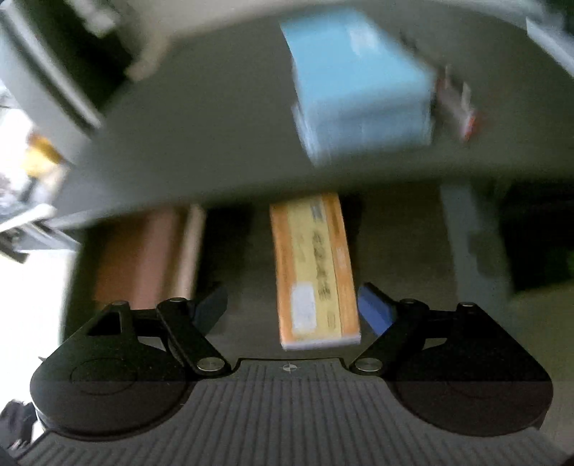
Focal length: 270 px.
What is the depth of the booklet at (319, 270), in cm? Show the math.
Real span ≈ 8.0 cm
Endpoints: (276, 275), (351, 268)
Span in pixels = √((351 − 276)² + (275 − 268)²) = 75 px
Distance from the camera = focal length × real span / span in pixels = 270 × 8.0 / 75 = 28.8 cm
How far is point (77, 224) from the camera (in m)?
0.247
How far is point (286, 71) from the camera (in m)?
0.251
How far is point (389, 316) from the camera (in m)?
0.085
